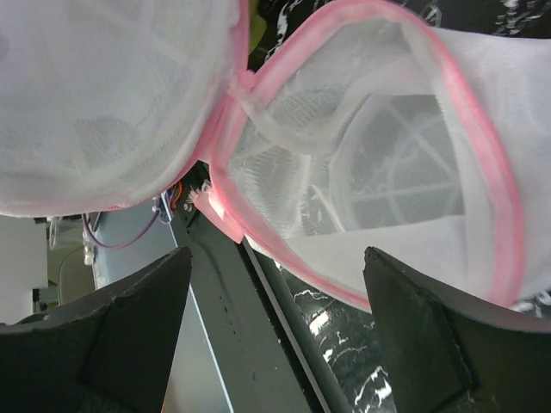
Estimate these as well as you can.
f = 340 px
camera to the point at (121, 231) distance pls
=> 28.9 inches.
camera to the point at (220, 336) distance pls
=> 16.4 inches.
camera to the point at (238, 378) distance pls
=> 15.1 inches.
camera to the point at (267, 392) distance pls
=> 13.7 inches.
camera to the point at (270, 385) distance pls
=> 13.6 inches.
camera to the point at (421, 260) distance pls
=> 9.3 inches.
